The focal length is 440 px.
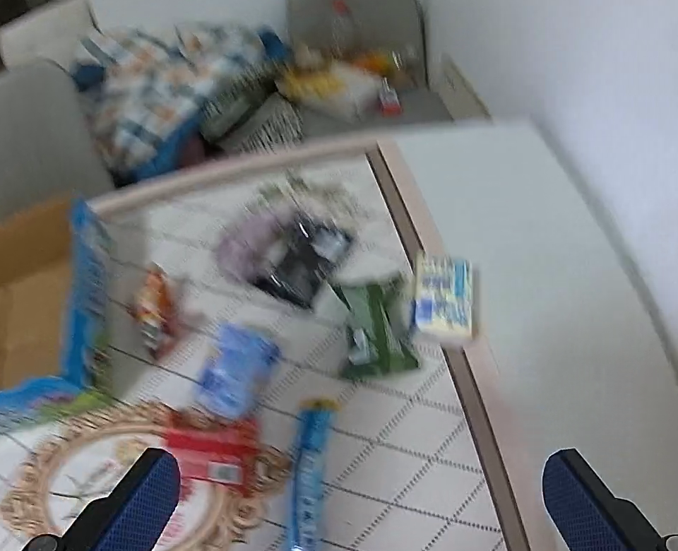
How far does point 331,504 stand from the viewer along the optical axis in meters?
0.39

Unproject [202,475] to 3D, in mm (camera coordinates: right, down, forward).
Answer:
(-138, 194, 384)

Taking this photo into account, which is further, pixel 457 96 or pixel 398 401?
pixel 457 96

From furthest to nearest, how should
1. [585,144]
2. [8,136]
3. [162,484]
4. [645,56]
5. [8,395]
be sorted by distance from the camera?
[8,136], [585,144], [645,56], [8,395], [162,484]

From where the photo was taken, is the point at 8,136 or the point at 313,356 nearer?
the point at 313,356

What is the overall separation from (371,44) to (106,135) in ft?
2.56

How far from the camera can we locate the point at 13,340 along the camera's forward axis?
1.608 feet

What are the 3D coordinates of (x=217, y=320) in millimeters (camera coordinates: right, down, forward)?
(-145, 51, 503)

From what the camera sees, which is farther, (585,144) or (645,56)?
(585,144)

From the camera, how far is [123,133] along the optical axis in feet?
3.20

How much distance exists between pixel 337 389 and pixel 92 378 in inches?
10.63

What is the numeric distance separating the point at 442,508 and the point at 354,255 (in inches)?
12.40

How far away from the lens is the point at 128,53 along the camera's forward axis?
3.404 ft

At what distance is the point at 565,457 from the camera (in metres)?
0.10

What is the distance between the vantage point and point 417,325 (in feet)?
1.46

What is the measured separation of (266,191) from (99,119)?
69.8cm

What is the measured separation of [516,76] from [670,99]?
0.42 metres

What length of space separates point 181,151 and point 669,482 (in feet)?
3.97

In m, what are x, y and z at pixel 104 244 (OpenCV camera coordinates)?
(-0.320, -0.049, 0.534)

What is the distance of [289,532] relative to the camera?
359 millimetres

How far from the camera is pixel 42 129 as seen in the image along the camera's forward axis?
821mm

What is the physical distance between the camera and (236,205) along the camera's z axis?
59.7cm

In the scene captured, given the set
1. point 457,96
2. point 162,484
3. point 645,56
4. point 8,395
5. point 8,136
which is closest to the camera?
point 162,484
